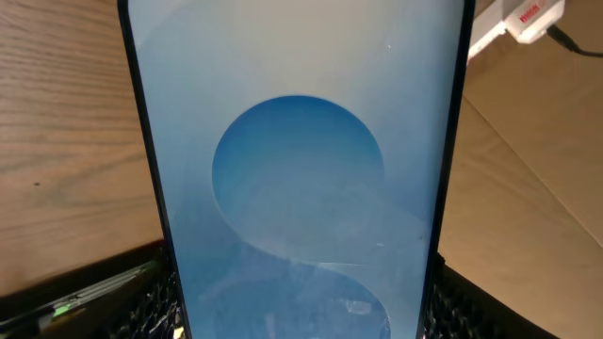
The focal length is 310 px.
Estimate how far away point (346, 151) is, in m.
0.077
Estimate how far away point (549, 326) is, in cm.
71.2
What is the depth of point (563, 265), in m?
0.686
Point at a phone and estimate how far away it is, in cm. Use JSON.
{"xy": [298, 92], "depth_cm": 7.3}
